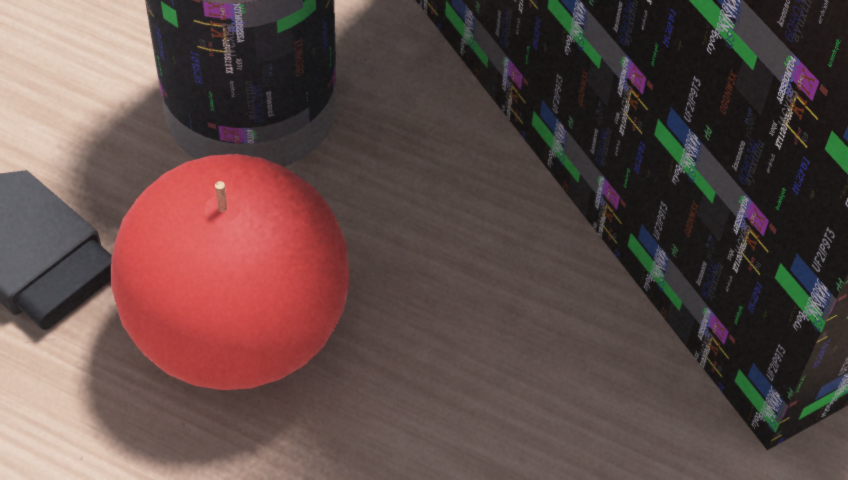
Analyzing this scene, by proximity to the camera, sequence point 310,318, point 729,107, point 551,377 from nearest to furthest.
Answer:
point 729,107 → point 310,318 → point 551,377

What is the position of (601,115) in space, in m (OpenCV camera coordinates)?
(0.051, -0.035, 0.446)

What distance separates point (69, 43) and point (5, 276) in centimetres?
10.1

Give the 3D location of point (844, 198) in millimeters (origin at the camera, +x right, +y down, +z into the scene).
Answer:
(95, -9, 355)

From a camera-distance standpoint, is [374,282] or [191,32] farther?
[374,282]

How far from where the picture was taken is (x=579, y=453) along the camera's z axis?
0.440 metres

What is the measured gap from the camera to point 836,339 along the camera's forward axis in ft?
1.310

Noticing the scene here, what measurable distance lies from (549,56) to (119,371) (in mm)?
155

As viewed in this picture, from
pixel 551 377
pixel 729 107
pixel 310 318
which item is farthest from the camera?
pixel 551 377

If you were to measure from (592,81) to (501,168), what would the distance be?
63mm

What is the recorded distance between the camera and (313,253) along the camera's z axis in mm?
414

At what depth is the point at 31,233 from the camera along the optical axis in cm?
46.3

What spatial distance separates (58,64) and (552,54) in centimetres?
16.8

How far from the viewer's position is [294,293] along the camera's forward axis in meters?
0.409

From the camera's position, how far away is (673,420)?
0.447m

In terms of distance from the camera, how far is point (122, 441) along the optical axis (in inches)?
17.24

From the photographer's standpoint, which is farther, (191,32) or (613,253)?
(613,253)

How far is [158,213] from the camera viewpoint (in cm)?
41.3

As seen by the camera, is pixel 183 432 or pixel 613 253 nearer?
pixel 183 432

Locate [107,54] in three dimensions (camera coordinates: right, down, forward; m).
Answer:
(-0.105, -0.061, 0.519)

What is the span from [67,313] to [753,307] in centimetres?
19.6

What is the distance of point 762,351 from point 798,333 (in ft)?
0.073

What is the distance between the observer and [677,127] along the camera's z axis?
41.0cm
